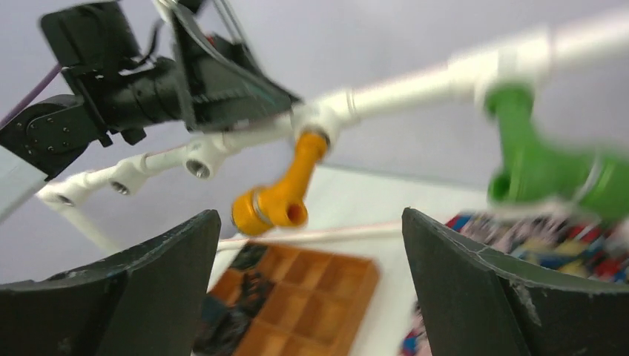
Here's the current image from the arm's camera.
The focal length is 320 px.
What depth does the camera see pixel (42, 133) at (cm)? 29.0 cm
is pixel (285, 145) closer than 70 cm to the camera No
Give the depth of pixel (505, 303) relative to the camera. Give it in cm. 7.0 cm
